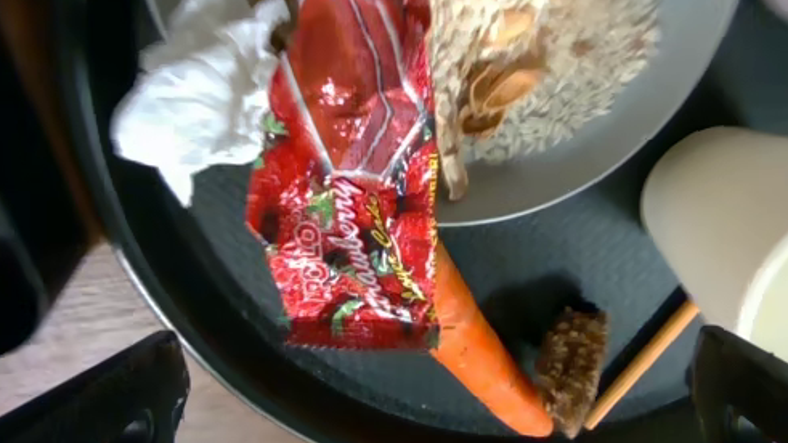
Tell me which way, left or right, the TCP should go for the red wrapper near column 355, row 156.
Left.

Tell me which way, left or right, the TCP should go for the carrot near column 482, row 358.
Right.

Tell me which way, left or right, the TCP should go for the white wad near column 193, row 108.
Left.

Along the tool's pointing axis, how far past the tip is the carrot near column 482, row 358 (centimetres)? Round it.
About 8 centimetres.

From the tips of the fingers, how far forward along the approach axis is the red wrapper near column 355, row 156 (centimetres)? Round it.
About 6 centimetres.

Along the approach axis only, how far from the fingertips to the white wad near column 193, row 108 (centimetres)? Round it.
About 6 centimetres.

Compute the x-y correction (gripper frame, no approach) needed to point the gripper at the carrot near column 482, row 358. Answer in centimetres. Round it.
Right: 2 centimetres / down: 8 centimetres.

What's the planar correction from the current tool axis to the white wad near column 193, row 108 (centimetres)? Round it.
Left: 7 centimetres / up: 3 centimetres.

